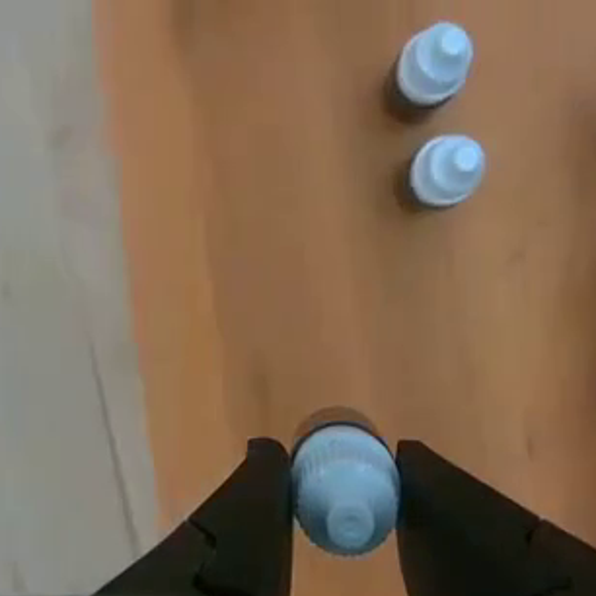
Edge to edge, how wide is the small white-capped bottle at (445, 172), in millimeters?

The real-world width of the small white-capped bottle at (445, 172) is close to 22mm.

